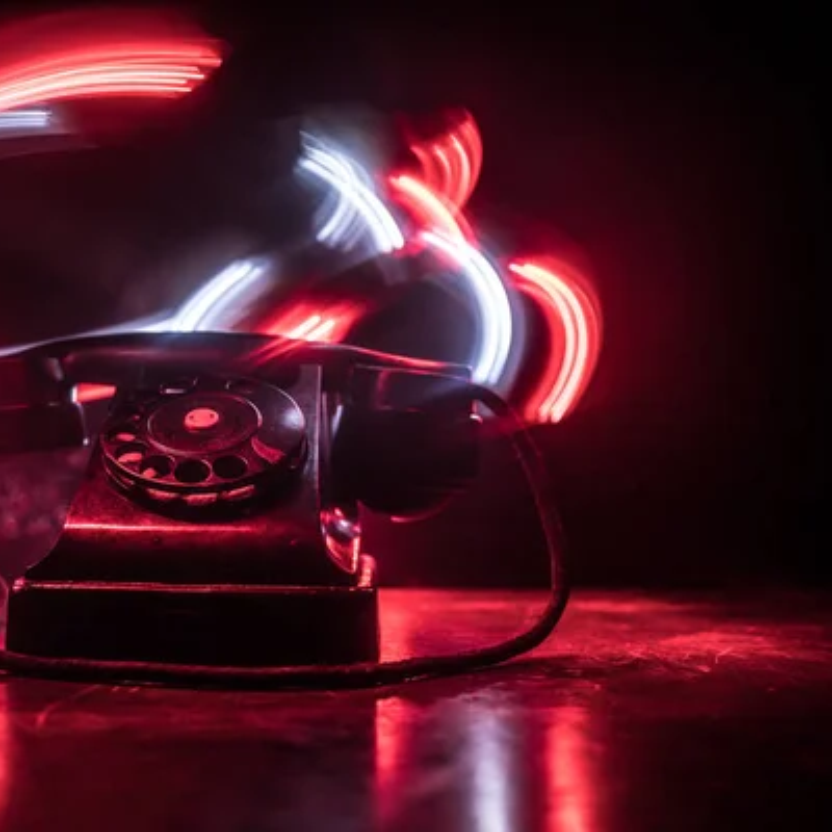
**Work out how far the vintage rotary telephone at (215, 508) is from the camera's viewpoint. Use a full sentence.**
The z-distance from the camera to the vintage rotary telephone at (215, 508) is 27.3 inches.

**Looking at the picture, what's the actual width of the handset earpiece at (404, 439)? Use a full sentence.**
The width across the handset earpiece at (404, 439) works out to 2.7 inches.

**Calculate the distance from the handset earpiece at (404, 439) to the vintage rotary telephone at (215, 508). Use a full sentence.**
Taking depth into account, the handset earpiece at (404, 439) and the vintage rotary telephone at (215, 508) are 4.6 inches apart.

